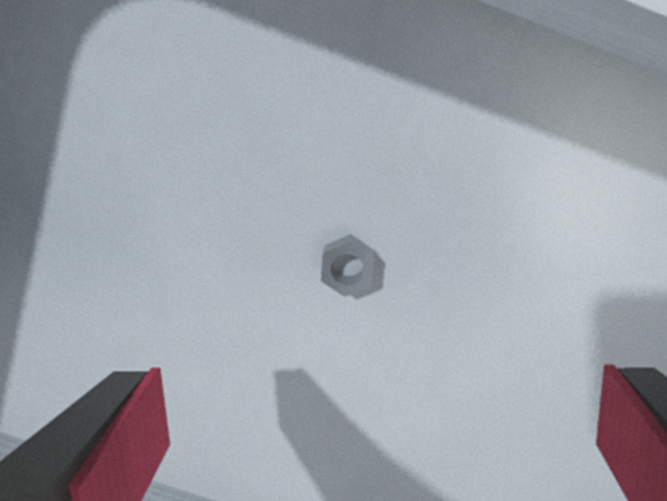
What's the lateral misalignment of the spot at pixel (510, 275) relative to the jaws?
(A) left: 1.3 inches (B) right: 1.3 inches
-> (B) right: 1.3 inches
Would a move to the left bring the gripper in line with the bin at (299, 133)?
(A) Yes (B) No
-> (A) Yes
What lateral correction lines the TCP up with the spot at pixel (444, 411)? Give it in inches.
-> Right: 0.7 inches.
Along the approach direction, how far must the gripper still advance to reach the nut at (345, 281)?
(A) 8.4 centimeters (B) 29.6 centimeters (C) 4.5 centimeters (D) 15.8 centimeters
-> (C) 4.5 centimeters
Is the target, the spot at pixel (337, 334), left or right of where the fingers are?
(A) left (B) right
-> (A) left
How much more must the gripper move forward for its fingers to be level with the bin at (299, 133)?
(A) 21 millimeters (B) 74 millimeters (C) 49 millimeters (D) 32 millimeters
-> (C) 49 millimeters
